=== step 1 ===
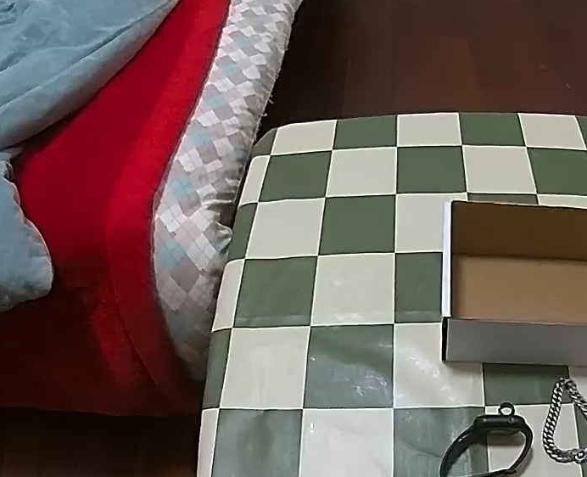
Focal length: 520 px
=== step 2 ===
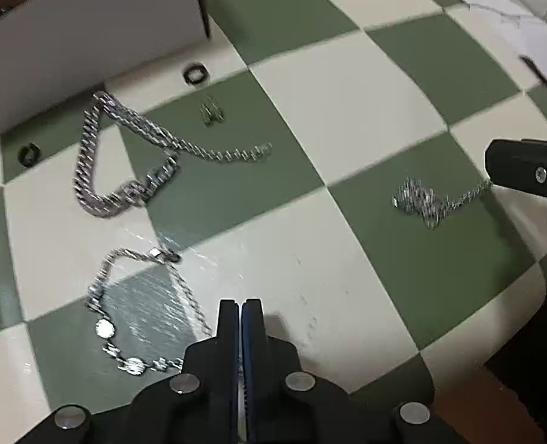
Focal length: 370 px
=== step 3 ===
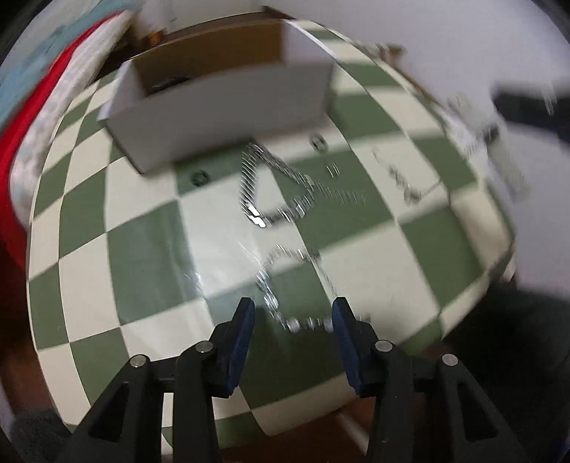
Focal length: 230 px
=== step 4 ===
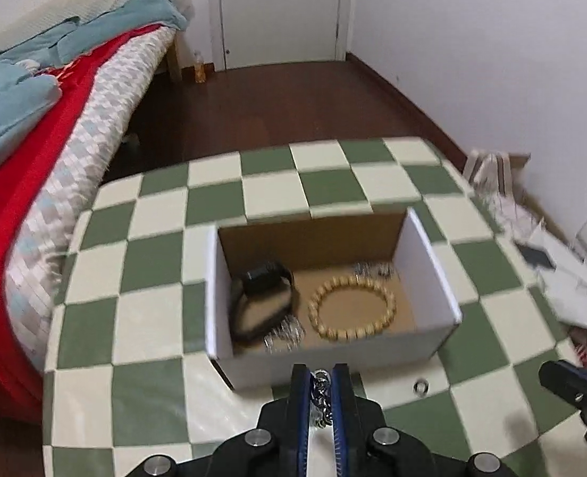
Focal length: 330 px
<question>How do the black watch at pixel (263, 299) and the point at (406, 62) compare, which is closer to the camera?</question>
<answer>the black watch at pixel (263, 299)</answer>
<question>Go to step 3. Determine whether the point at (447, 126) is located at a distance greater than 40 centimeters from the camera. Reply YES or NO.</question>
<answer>NO</answer>
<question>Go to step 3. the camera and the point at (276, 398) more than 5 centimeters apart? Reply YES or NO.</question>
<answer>YES</answer>
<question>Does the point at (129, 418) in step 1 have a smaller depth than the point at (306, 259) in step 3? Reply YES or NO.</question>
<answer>NO</answer>
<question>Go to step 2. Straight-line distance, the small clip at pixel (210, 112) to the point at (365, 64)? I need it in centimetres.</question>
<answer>9 centimeters</answer>
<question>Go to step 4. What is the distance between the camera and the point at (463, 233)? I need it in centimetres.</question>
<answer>37 centimeters</answer>
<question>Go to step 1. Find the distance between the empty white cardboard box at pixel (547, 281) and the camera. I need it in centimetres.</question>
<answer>44 centimeters</answer>
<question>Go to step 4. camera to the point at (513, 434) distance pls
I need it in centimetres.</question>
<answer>20 centimeters</answer>
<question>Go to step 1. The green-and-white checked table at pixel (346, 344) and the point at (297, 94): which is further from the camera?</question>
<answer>the point at (297, 94)</answer>
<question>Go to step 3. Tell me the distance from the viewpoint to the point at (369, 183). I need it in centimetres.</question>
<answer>18 centimeters</answer>
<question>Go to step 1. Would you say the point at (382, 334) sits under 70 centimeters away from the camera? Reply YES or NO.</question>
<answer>YES</answer>
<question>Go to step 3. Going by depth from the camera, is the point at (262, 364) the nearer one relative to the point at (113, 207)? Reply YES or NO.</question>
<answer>YES</answer>
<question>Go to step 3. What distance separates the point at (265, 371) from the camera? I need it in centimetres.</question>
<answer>12 centimeters</answer>
